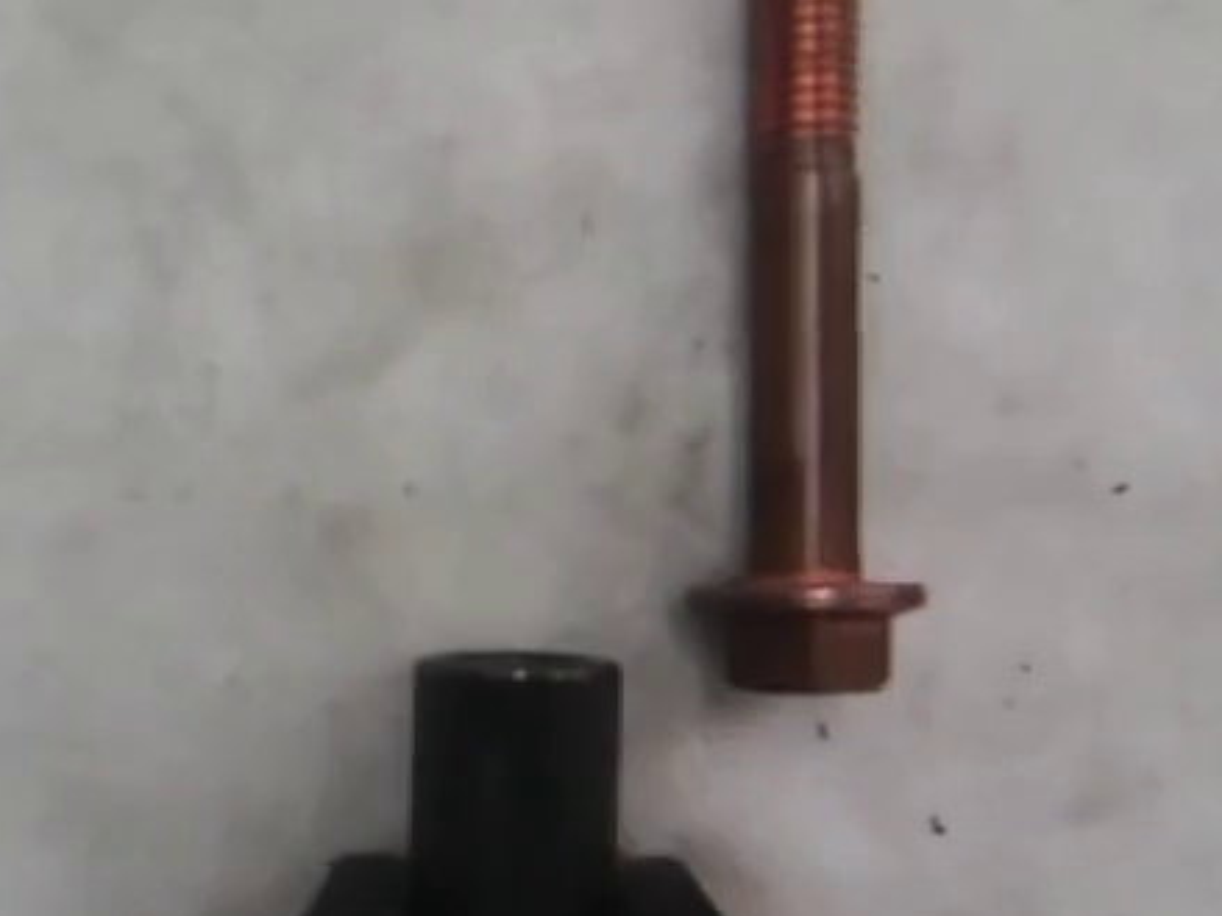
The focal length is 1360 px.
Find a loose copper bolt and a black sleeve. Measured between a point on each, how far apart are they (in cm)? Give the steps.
Loose copper bolt: at (803, 335), depth ≈ 12.1 cm
Black sleeve: at (516, 811), depth ≈ 10.8 cm
Offset in the image plane ≈ 4.7 cm
Depth offset = 12.1 - 10.8 = 1.3 cm
Distance = √(offset in the image plane² + depth offset²) = √(4.7² + 1.3²) = 4.9 cm
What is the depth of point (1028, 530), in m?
0.141
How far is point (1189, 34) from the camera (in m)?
0.140
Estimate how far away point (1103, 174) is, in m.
0.139
